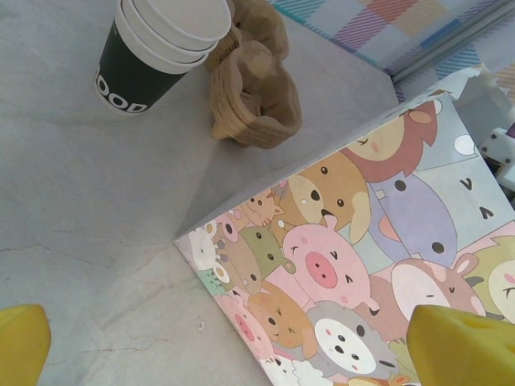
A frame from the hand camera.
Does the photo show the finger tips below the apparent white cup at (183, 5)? Yes.
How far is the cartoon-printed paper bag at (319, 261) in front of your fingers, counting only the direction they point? Around 0.122 m.
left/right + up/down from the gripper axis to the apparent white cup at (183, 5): 0.034 m to the left, 0.079 m up.
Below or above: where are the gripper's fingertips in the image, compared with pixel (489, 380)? Above.
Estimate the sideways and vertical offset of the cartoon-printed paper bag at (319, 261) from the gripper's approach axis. 0.061 m to the right, 0.073 m down.
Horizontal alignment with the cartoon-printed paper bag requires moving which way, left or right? Right.
